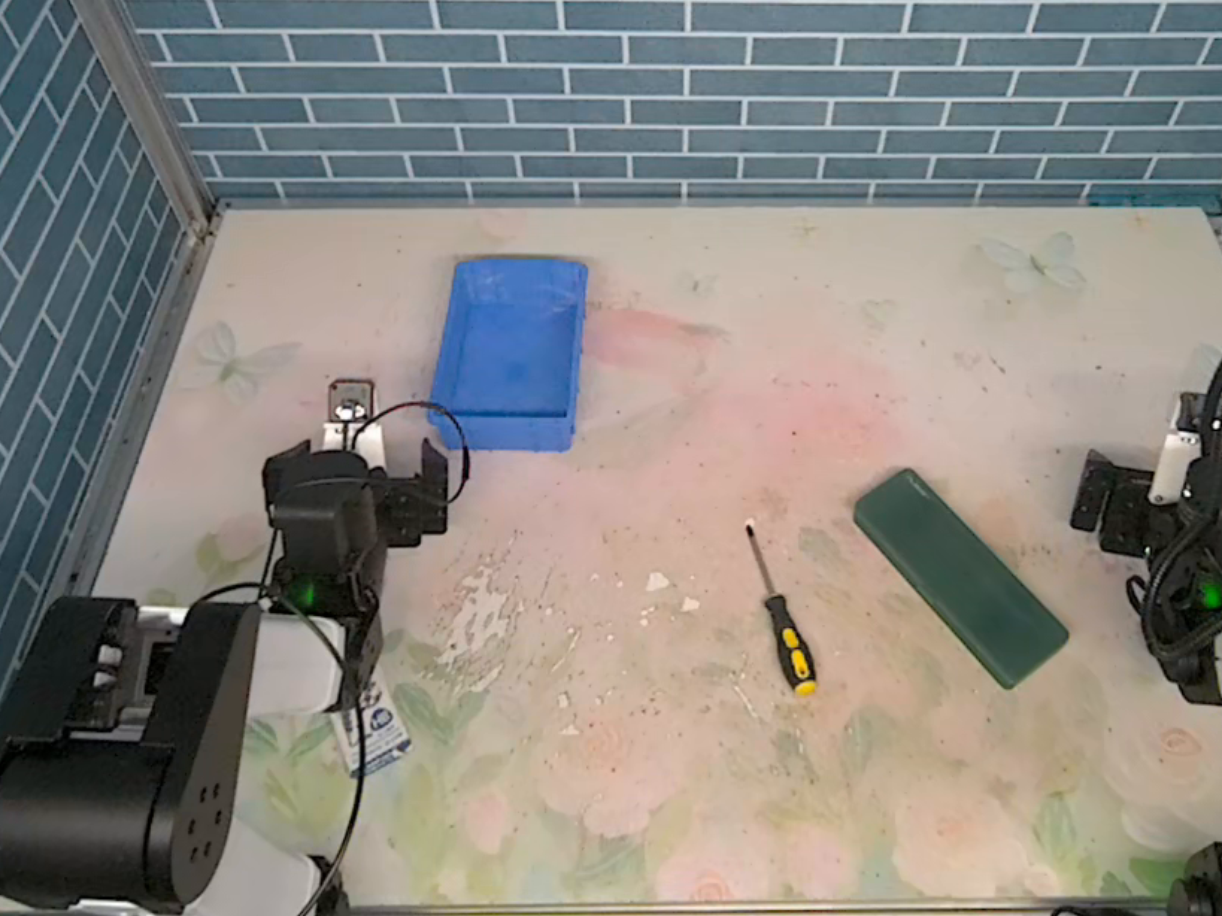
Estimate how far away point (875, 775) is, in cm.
85.1
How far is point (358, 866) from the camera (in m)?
0.806
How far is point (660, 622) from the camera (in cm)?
92.6
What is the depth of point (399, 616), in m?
0.925
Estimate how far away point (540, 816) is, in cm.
83.0
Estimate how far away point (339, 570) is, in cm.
73.1
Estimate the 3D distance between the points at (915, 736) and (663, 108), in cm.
65.7
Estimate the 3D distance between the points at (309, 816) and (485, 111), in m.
0.690
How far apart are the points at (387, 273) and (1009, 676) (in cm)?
72.8
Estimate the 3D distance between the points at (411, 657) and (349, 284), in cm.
42.3
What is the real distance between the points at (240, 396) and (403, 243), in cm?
24.0
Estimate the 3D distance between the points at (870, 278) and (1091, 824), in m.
0.556
